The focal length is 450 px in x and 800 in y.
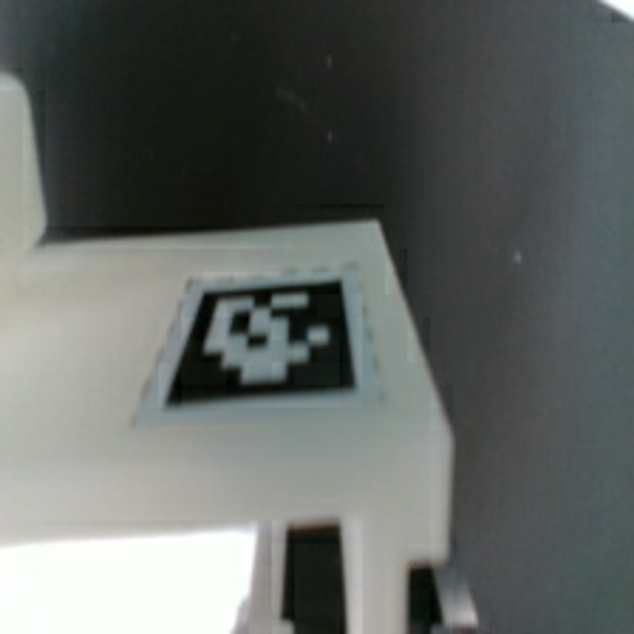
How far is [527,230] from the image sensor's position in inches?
5.07

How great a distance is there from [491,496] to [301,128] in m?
0.089

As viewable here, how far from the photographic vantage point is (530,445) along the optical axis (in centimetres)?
14.1

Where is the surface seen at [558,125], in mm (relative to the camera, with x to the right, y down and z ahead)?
(66, -29, 124)

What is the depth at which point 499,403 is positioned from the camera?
13.8 cm

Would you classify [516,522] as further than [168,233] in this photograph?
Yes

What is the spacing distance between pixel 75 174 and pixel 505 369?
12.4cm

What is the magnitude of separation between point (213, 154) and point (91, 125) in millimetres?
30

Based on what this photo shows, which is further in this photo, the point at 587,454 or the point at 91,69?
the point at 587,454

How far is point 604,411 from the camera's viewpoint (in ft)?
0.466

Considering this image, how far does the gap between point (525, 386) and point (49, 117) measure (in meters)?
0.139

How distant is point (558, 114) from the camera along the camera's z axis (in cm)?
12.4

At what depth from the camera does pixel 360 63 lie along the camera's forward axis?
11.7 cm

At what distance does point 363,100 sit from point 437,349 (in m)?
0.046

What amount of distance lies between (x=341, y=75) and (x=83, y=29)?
0.208ft

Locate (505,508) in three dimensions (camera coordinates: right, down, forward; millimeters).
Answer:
(59, 36, 145)

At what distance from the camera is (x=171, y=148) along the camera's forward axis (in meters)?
0.116

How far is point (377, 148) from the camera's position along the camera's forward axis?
0.121 meters

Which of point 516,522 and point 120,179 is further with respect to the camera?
point 516,522

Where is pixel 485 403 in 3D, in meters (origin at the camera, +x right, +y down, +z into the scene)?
(0.050, 0.016, 0.137)

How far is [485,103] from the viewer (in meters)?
0.121
